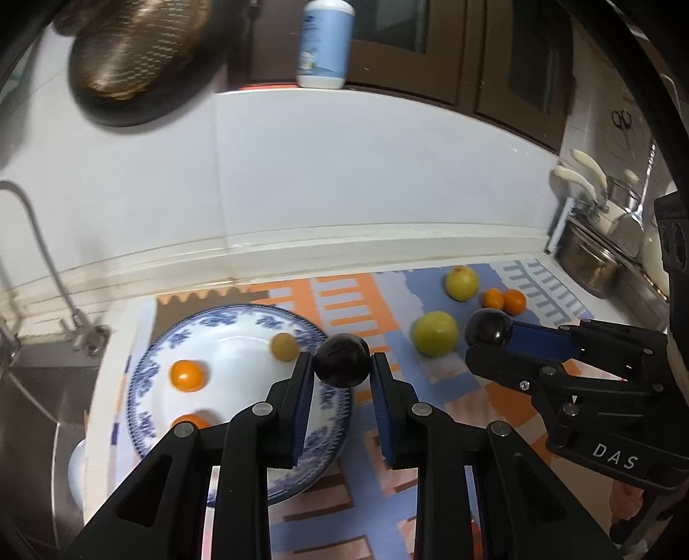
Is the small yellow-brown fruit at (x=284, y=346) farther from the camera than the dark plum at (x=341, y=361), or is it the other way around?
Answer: the small yellow-brown fruit
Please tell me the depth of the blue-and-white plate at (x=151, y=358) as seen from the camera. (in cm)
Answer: 22 cm
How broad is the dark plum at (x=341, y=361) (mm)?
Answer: 26 mm
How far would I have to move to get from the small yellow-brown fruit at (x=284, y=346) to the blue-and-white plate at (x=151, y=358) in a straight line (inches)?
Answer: 6 in
